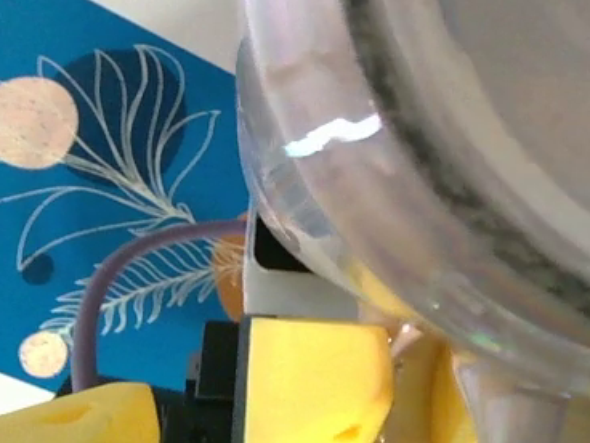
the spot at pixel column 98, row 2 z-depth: 730 mm
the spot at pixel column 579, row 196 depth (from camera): 57 mm
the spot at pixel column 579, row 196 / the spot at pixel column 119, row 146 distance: 719 mm
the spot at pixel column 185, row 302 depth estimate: 747 mm
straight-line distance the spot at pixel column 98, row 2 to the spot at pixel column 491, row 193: 758 mm
